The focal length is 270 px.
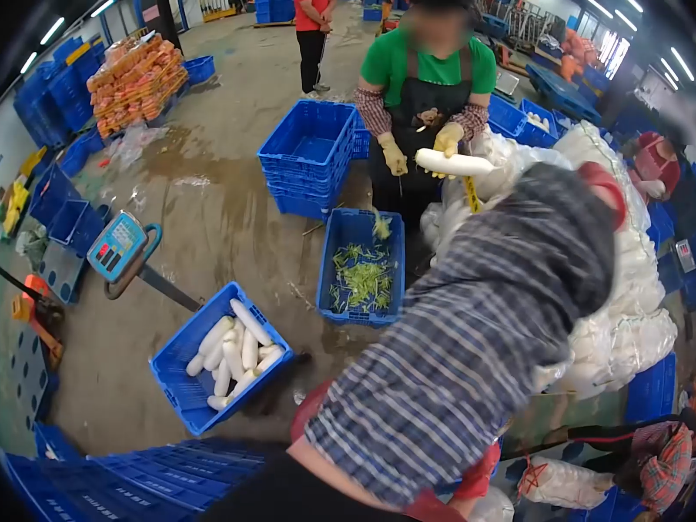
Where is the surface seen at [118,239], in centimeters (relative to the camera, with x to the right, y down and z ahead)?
(-81.3, -8.0, 67.8)

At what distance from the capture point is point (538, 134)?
202.9cm

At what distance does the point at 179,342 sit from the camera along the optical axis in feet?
3.294

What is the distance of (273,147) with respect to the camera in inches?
56.64

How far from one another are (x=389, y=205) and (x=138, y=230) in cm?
119.9

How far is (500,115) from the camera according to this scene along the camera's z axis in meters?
1.354

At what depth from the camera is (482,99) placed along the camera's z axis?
2.376ft

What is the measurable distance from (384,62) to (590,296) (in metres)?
0.861

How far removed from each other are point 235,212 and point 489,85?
1.780 m

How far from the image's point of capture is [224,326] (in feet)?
3.749

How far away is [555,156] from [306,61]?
2.497 metres

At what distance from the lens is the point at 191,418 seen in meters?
0.846

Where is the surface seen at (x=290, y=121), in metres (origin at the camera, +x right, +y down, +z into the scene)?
(-0.388, -0.930, 1.581)

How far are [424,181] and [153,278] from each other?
138.3 centimetres

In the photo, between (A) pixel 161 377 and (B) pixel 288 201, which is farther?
(B) pixel 288 201

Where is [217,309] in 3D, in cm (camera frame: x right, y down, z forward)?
(-58.2, 21.2, 106.9)

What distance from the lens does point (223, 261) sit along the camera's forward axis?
5.480ft

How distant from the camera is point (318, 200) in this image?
1.576 meters

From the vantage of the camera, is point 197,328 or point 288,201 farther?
point 288,201

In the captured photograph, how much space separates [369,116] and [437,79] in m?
0.296
